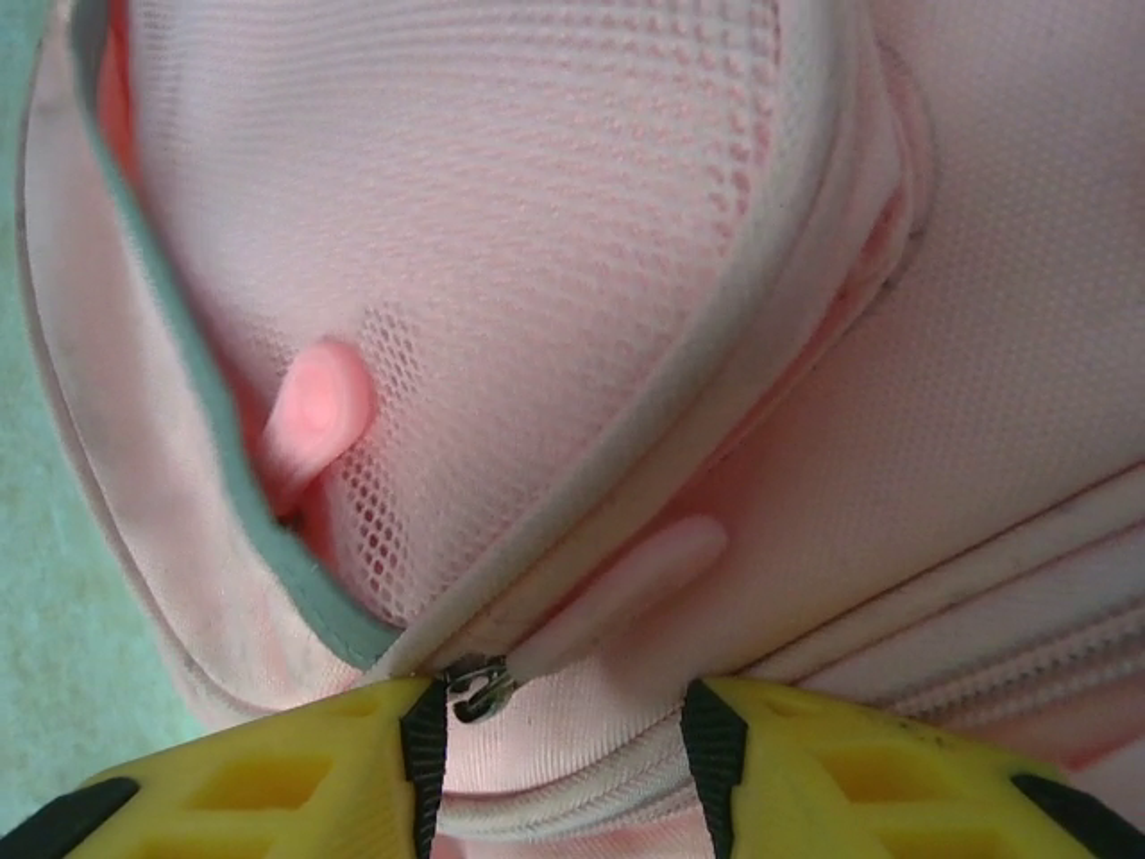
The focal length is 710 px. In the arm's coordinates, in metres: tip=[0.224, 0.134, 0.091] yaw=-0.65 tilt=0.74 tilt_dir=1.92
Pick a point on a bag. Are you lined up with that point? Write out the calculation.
Bag: at (832, 349)
Spot straight below the gripper: (584, 699)
Gap right in the picture ≈ 0.031 m
Gap up in the picture ≈ 0.046 m
Picture right, in the arm's axes = (cos(yaw), sin(yaw)) = (cos(-0.65), sin(-0.65)) = (0.796, -0.605)
Picture up, in the arm's axes = (-sin(yaw), cos(yaw)) = (0.605, 0.796)
Move = gap right × picture right + gap up × picture up = 0.031 × (0.796, -0.605) + 0.046 × (0.605, 0.796) = (0.053, 0.018) m
Goal = tip + move = (0.224, 0.134) + (0.053, 0.018) = (0.277, 0.152) m
Distance to move = √(0.053² + 0.018²) = 0.056 m
Lined up (within 0.02 m)? 0.056 ≥ 0.02, so no
